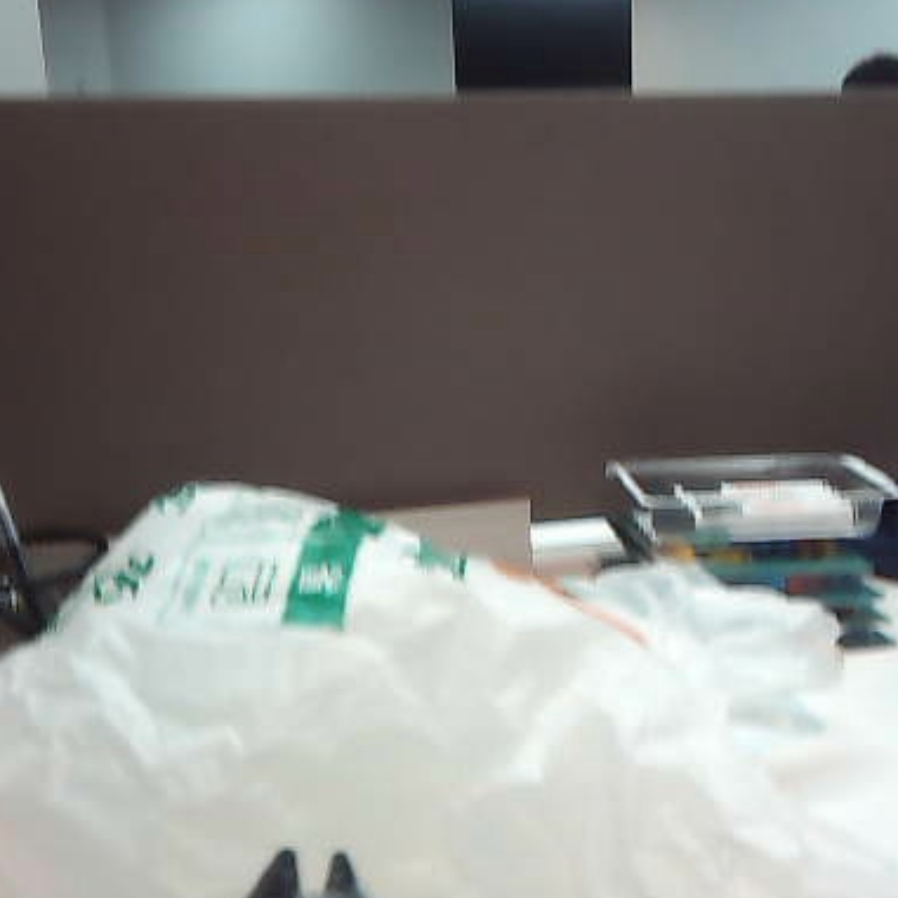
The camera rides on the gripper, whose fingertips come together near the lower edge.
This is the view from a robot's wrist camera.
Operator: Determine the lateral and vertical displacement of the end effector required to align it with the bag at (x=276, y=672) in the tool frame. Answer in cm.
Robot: 3.7 centimeters left / 14.8 centimeters down
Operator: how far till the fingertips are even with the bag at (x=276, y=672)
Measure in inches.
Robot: 8.1 inches
